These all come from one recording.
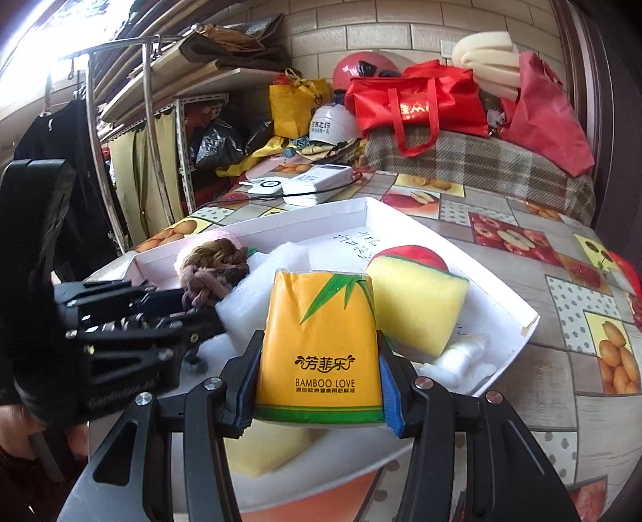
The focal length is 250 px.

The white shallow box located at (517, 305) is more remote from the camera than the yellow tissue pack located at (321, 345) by 1.7 inches.
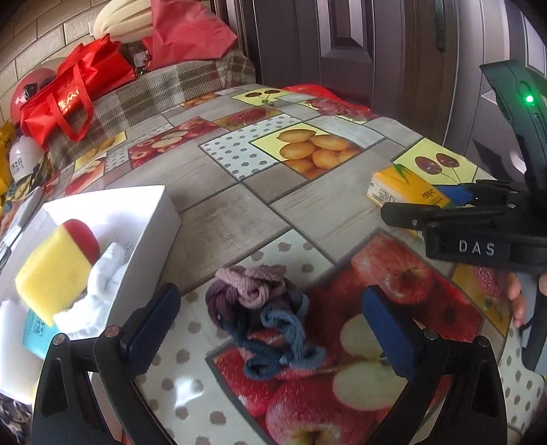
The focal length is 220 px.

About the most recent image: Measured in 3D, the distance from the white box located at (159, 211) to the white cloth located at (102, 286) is 2.8 inches.
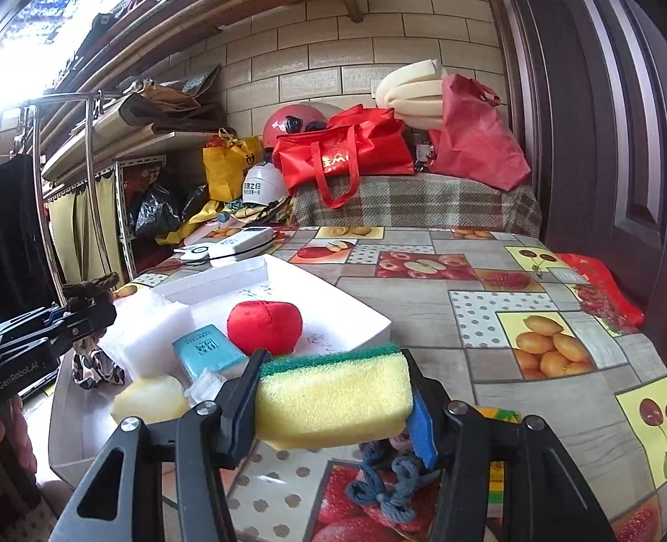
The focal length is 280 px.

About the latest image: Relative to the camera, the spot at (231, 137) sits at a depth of 39.1 inches.
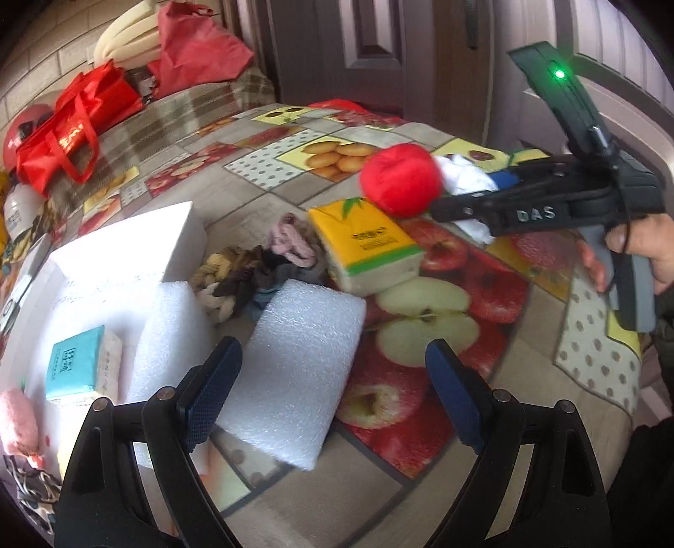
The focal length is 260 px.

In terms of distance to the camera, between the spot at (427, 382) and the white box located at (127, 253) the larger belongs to the white box located at (127, 253).
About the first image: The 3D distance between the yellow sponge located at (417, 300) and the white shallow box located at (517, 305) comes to 3.9 inches.
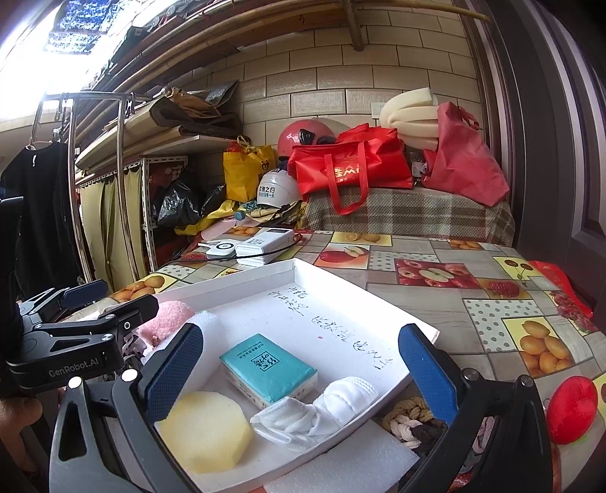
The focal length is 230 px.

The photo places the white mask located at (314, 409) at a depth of 4.9 inches.
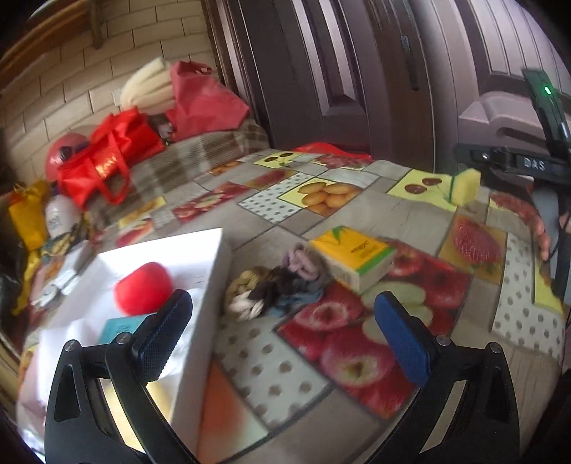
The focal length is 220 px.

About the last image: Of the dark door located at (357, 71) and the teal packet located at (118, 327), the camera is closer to the teal packet.
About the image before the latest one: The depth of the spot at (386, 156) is 25.0 inches.
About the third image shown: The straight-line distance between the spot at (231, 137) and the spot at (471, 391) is 45.8 inches.
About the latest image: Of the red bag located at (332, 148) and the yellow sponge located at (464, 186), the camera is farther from the red bag.
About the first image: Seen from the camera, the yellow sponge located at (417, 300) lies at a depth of 4.7 inches.
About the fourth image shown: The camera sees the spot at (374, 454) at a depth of 3.9 inches.
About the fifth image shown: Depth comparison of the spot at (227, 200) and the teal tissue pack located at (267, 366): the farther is the spot at (227, 200).
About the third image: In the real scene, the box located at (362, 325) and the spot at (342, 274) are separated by 7.2 inches, point to point.
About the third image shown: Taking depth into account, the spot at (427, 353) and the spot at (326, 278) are 8.2 inches apart.
